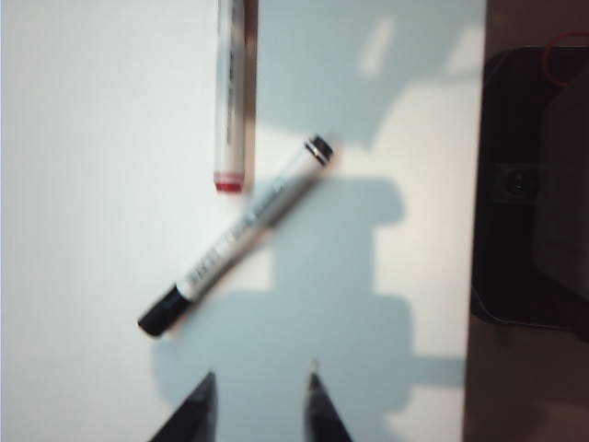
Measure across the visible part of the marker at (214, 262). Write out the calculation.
Physical size ≈ 14.4 cm
Edge pixels: (149, 333), (326, 143)
Apparent size = √((326 − 149)² + (333 − 143)²) = 260 px
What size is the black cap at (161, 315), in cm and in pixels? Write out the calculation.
Physical size ≈ 3.0 cm
Edge pixels: (146, 331), (181, 295)
Apparent size = √((181 − 146)² + (331 − 295)²) = 50 px
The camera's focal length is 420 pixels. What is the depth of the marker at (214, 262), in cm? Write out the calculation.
Distance from the camera = focal length × physical size / apparent size = 420 × 14.4 / 260 = 23.3 cm
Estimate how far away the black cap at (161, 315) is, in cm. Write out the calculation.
Distance from the camera = focal length × physical size / apparent size = 420 × 3.0 / 50 = 25.2 cm
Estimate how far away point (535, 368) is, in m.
0.976
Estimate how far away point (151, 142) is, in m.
0.247
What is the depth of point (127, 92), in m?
0.249
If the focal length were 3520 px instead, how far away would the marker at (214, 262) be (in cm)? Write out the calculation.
Distance from the camera = focal length × physical size / apparent size = 3520 × 14.4 / 260 = 195.0 cm
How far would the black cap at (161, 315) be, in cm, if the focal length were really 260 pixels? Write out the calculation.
Distance from the camera = focal length × physical size / apparent size = 260 × 3.0 / 50 = 15.6 cm
